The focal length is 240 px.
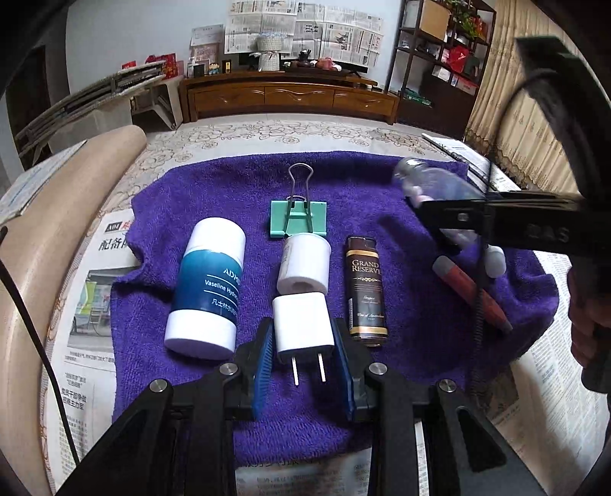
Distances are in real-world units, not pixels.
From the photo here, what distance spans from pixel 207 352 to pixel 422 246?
17.5 centimetres

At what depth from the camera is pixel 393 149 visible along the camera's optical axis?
32.1cm

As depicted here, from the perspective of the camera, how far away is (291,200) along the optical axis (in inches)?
6.43

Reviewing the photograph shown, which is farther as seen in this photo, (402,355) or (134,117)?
(134,117)

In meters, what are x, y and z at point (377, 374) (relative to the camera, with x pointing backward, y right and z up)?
(-0.073, 0.026, -0.038)

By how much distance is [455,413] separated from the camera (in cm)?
4.9

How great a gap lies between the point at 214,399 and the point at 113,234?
19.7 centimetres

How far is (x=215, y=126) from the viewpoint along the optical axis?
33.1cm

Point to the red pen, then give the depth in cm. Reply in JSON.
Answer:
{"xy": [470, 293], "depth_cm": 14.0}

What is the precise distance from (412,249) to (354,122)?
1.90m

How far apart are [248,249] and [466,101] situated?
2.87 meters

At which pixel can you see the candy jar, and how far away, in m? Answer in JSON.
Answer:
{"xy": [432, 187], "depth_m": 0.141}

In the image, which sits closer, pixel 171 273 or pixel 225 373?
pixel 225 373

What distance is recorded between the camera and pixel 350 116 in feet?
5.53

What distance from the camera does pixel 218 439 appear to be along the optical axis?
0.149 ft

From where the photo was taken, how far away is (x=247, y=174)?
0.19 m

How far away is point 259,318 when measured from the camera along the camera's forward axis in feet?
0.43

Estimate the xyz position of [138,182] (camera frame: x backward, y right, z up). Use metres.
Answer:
(-0.221, -0.197, 0.100)

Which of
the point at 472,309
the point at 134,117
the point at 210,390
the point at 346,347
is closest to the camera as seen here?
the point at 210,390
